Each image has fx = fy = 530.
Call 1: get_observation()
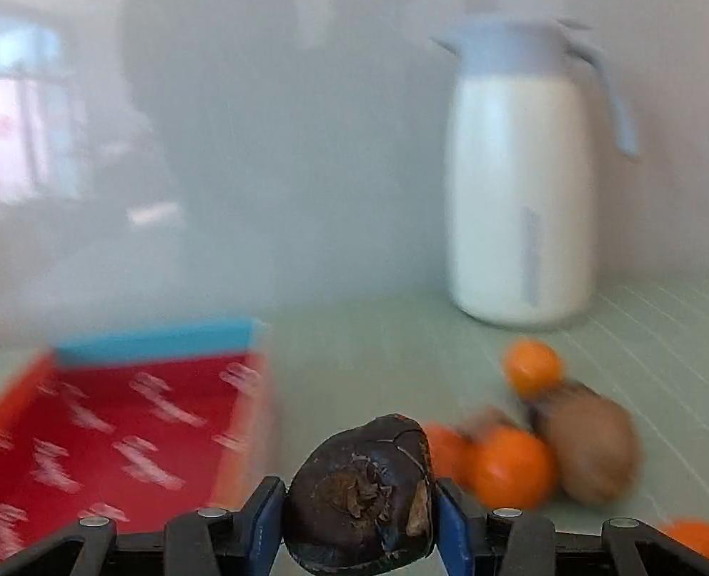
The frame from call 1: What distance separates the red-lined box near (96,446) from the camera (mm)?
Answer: 304 mm
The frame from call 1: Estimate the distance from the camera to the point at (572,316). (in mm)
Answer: 424 mm
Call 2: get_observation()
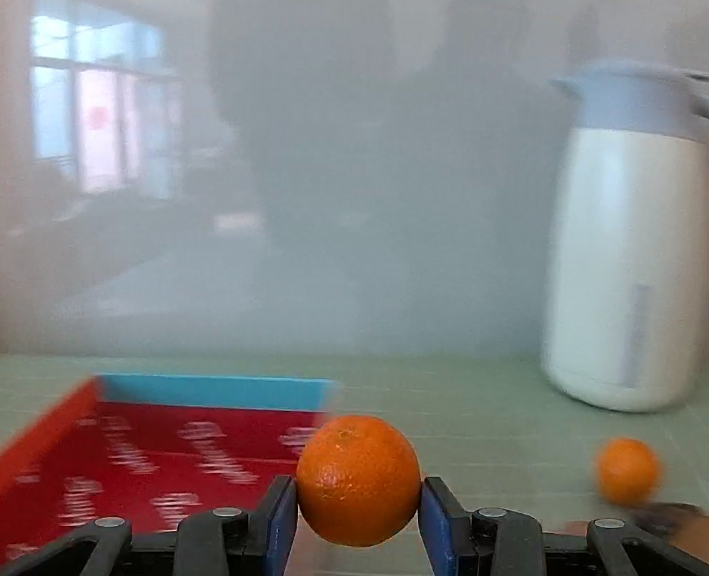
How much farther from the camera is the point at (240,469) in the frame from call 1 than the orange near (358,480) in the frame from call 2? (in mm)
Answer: 74 mm
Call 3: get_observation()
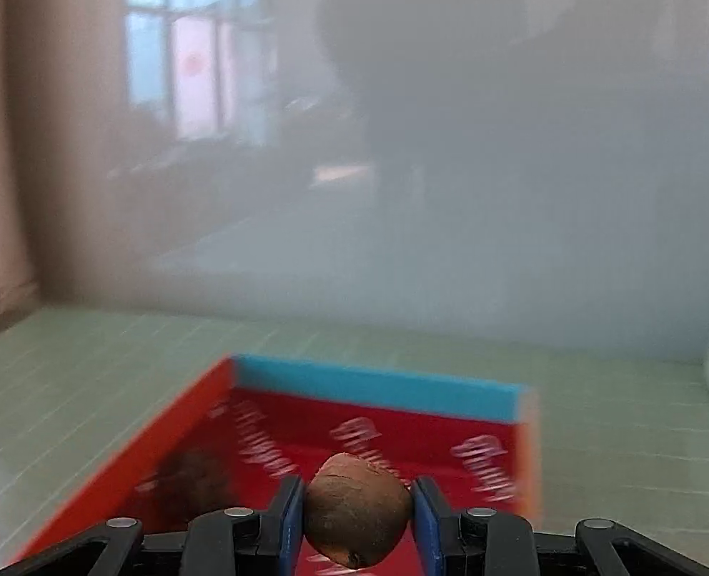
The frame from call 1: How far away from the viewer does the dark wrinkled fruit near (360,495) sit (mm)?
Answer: 111 mm
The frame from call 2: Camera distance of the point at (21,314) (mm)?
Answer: 552 mm
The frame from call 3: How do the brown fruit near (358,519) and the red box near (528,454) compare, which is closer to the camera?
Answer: the brown fruit
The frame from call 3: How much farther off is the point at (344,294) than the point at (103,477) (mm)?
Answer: 296 mm
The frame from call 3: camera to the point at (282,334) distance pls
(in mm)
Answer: 453 mm
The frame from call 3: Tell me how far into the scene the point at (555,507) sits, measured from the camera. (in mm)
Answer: 239 mm
